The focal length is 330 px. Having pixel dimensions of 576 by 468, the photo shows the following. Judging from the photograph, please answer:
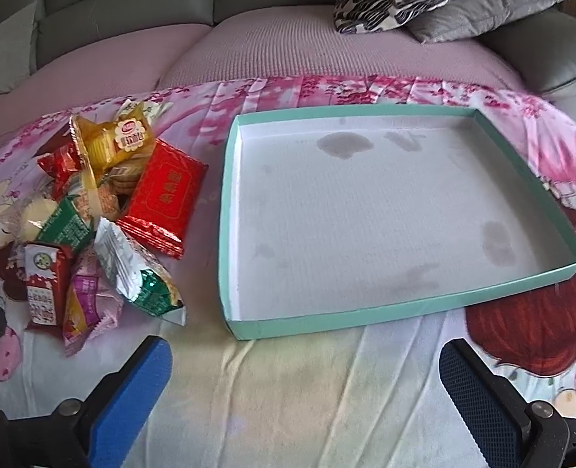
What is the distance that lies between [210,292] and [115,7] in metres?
1.10

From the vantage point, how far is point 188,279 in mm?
234

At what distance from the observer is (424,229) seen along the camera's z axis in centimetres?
24.5

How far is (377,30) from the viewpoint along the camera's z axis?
0.53 m

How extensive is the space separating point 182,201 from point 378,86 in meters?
0.31

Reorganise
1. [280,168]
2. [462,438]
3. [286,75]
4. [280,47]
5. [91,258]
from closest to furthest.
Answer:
[462,438] → [91,258] → [280,168] → [286,75] → [280,47]

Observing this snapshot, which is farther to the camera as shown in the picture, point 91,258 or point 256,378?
point 91,258

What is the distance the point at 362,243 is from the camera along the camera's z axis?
0.790ft

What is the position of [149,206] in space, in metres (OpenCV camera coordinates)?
(-0.111, -0.023, 0.245)

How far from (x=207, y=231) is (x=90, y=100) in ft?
1.59

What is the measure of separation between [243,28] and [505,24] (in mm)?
590

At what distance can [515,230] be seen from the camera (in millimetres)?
236

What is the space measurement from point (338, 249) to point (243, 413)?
134mm

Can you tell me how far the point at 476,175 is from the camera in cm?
28.2

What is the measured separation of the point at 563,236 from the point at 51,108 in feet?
2.82

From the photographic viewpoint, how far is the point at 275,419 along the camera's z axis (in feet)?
0.54

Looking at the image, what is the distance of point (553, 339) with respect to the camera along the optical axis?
0.564 ft

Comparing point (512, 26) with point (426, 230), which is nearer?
point (426, 230)

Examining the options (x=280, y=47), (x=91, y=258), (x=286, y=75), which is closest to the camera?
(x=91, y=258)

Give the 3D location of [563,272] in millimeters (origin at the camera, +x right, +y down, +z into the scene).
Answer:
(214, 28, 184)

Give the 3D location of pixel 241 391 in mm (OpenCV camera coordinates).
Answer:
(-29, 94, 177)

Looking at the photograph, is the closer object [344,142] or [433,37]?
[344,142]

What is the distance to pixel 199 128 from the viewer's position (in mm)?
364
